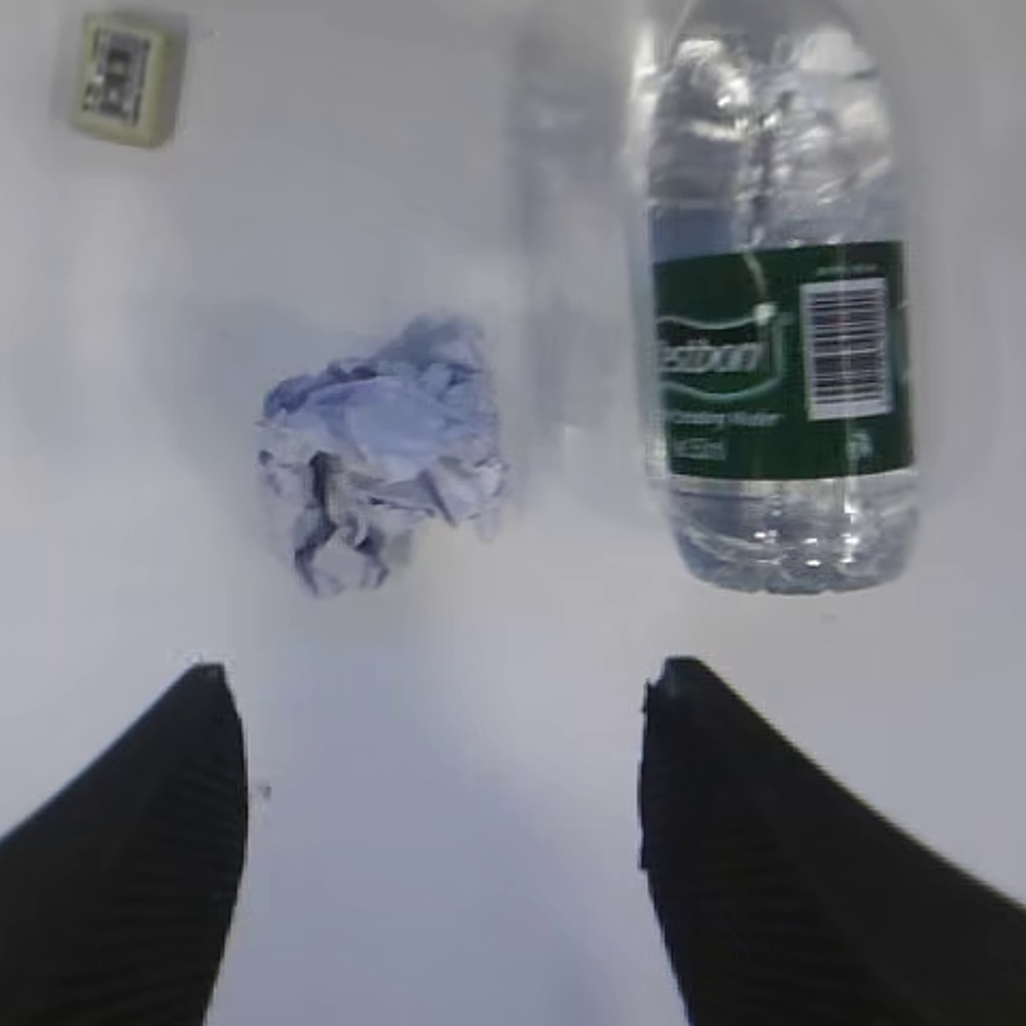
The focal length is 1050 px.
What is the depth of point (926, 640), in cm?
30.6
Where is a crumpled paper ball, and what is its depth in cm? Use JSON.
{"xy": [381, 449], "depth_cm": 23.7}
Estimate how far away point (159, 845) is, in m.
0.088
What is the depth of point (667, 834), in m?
0.107
